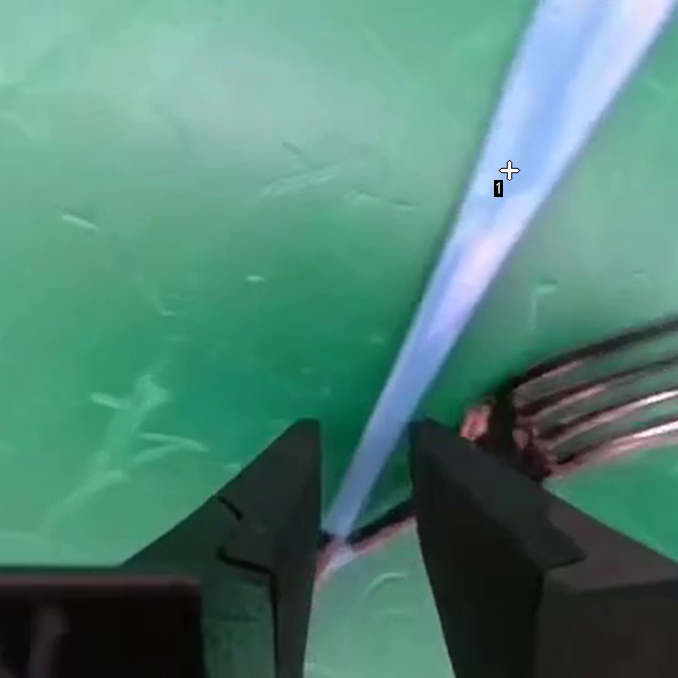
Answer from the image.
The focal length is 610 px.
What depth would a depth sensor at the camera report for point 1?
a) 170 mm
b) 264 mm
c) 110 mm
c)
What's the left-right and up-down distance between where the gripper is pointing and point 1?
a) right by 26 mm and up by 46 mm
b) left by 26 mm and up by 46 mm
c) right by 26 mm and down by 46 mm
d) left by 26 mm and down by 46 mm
a)
